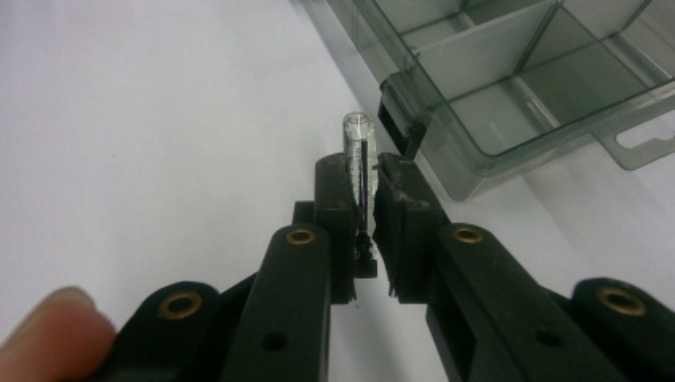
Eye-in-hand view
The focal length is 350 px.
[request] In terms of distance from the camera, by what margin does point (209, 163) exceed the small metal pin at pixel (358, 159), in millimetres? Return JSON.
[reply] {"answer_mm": 65}
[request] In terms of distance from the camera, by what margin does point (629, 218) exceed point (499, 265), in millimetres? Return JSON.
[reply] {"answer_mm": 76}
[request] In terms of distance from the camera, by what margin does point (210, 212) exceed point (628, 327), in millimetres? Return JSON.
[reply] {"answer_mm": 97}
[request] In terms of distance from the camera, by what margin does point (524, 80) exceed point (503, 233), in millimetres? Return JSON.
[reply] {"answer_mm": 24}
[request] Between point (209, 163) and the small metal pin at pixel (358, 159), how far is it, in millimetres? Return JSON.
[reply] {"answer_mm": 92}
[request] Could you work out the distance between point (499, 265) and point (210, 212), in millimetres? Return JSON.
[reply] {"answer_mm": 121}
